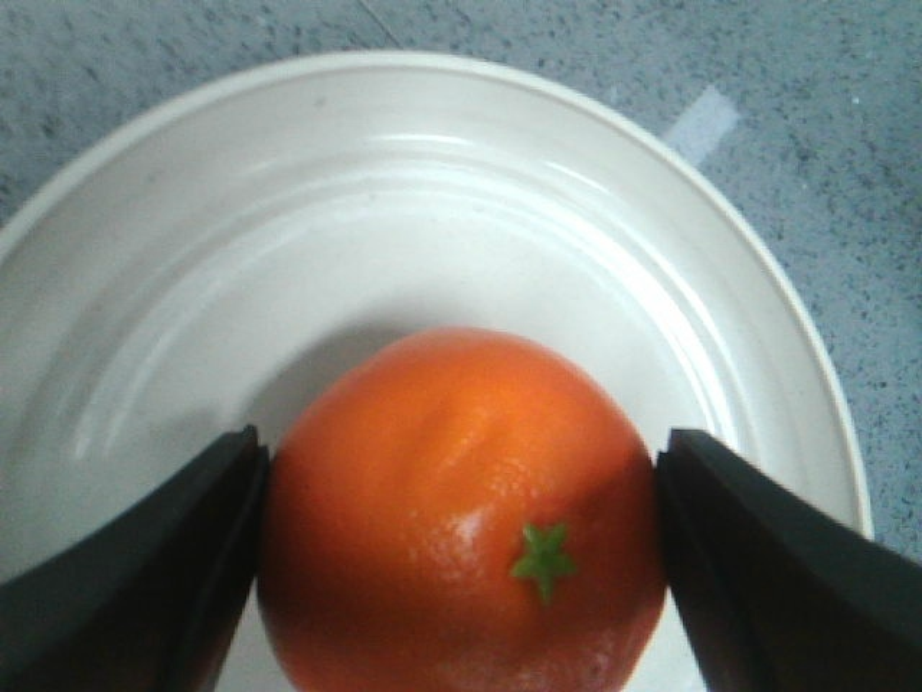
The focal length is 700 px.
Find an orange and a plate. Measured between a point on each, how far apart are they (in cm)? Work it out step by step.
Orange: pixel (458, 539), depth ≈ 9.4 cm
Plate: pixel (306, 212), depth ≈ 15.5 cm
Difference in the image plane ≈ 6.2 cm
Depth difference = 15.5 - 9.4 = 6.1 cm
Straight-line distance = √(difference in the image plane² + depth difference²) = √(6.2² + 6.1²) = 8.7 cm
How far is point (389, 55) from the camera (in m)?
0.15
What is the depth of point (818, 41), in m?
0.24
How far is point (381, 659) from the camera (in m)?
0.09
